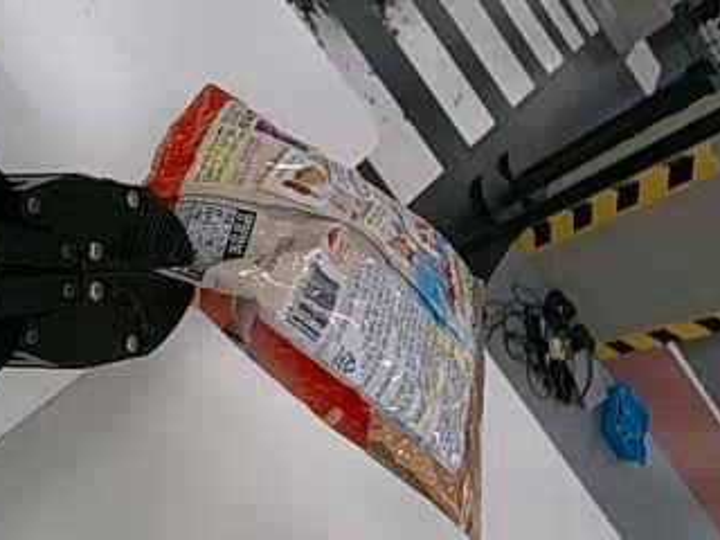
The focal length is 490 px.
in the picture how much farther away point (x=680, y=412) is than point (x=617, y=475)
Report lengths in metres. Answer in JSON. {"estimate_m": 0.79}
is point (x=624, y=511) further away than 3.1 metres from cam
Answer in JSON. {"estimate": false}
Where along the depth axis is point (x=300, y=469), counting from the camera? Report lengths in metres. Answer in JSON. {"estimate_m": 0.34}
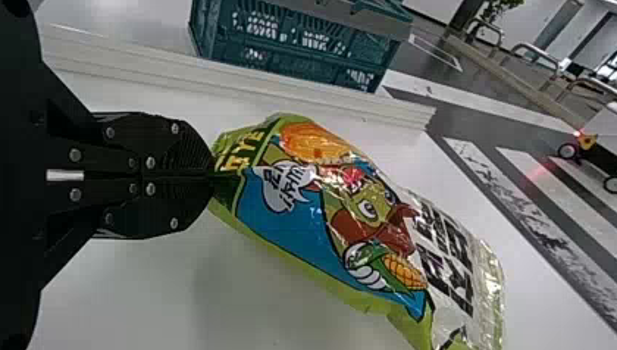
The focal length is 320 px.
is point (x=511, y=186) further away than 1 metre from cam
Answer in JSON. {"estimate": true}
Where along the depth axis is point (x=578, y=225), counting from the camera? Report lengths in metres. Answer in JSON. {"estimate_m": 2.37}
